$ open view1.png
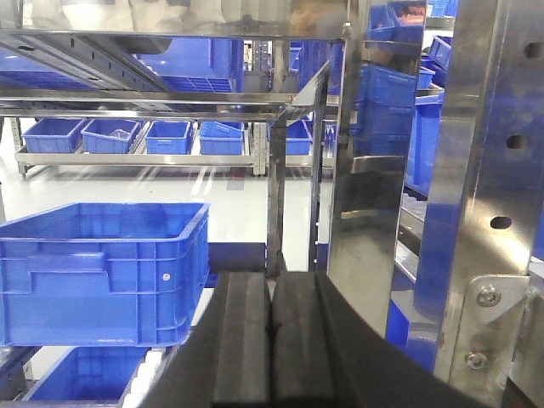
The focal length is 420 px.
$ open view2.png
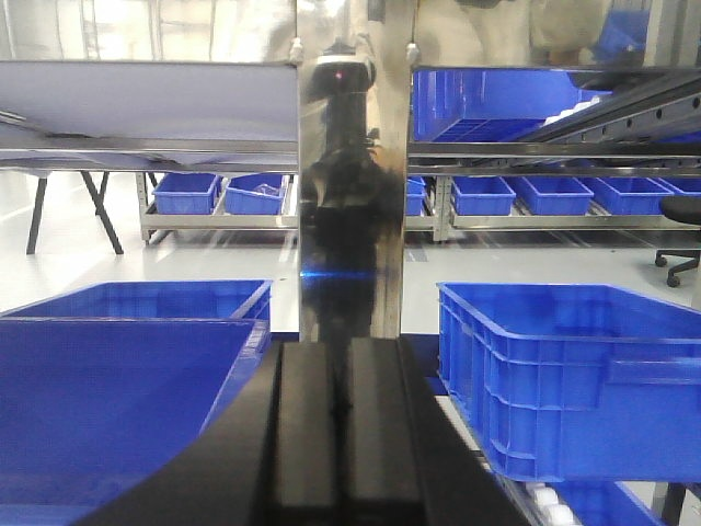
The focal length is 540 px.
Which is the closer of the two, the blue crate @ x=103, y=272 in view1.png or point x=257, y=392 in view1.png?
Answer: point x=257, y=392 in view1.png
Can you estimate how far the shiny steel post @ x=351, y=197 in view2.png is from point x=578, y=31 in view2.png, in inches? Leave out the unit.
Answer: 4.9
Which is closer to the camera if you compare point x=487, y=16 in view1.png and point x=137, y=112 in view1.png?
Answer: point x=487, y=16 in view1.png
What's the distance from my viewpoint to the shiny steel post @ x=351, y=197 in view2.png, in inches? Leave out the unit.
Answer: 10.3
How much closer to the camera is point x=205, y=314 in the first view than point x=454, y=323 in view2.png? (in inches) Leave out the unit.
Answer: 28.0
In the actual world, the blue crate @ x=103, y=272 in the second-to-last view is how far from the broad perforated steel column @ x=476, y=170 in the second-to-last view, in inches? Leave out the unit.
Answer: 20.2
